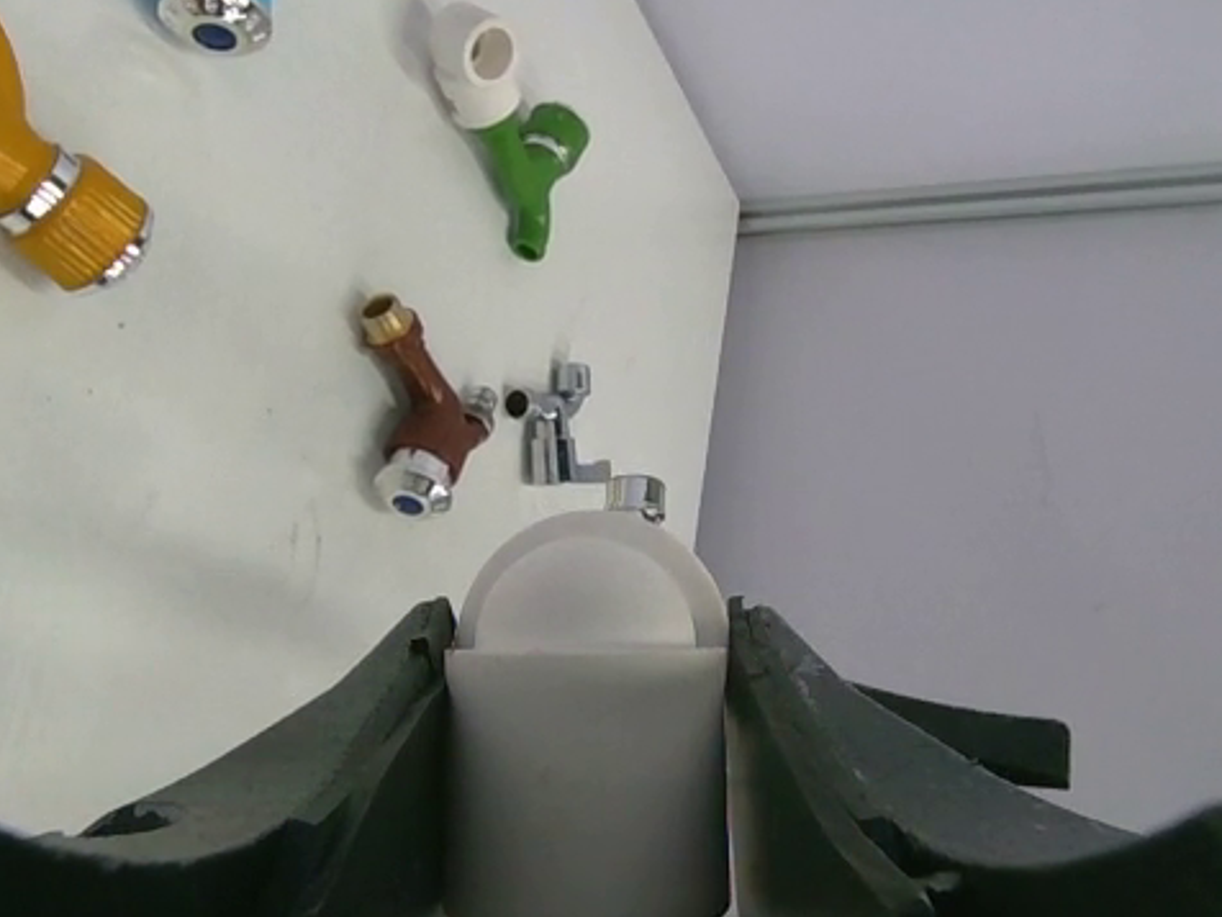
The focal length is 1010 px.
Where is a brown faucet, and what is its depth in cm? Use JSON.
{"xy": [427, 450], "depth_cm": 48.1}
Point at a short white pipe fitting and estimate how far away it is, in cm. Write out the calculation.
Location: (471, 42)
Edges: (472, 5), (479, 128)
Span in pixels = sqrt((479 - 472)^2 + (128 - 5)^2) = 123 px
True span ≈ 5.9 cm
Distance from the camera = focal length * true span / span in pixels = 1010 * 5.9 / 123 = 48.4 cm
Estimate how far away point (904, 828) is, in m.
0.067
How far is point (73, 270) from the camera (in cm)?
30.5
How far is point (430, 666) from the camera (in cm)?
11.6
